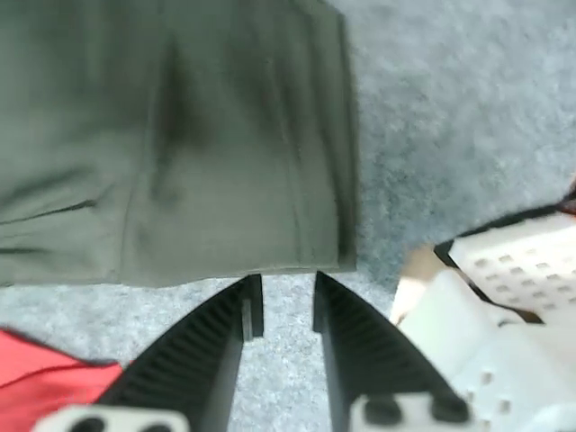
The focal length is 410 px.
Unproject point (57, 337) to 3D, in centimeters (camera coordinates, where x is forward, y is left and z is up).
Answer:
(21.5, 12.1, -6.3)

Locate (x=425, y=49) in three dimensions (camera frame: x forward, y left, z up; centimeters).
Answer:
(16.0, -5.5, 6.6)

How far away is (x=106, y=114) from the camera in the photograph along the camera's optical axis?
17.0 cm

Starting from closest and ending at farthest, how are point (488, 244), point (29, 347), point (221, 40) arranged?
point (221, 40) → point (488, 244) → point (29, 347)

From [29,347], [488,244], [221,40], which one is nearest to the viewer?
[221,40]

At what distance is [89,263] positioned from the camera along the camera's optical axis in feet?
0.650

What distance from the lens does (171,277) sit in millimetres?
201

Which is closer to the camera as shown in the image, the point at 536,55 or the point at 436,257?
the point at 536,55

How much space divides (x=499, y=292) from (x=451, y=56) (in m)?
0.106

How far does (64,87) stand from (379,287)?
6.53 inches

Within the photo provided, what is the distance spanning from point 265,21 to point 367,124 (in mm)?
58

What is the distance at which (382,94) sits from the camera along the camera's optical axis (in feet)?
0.548

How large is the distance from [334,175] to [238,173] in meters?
0.042

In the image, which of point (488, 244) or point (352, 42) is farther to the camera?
point (488, 244)

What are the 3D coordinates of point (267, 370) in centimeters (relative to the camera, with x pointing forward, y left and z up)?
(22.2, 1.0, -8.3)

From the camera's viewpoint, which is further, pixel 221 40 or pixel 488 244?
pixel 488 244

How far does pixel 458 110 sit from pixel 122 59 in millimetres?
138

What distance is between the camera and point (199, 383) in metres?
0.086

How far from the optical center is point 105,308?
20.8 cm

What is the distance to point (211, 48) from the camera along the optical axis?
160 millimetres

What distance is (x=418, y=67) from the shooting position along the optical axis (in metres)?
0.163

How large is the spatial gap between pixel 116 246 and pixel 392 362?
149 millimetres

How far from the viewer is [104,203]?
18.6cm
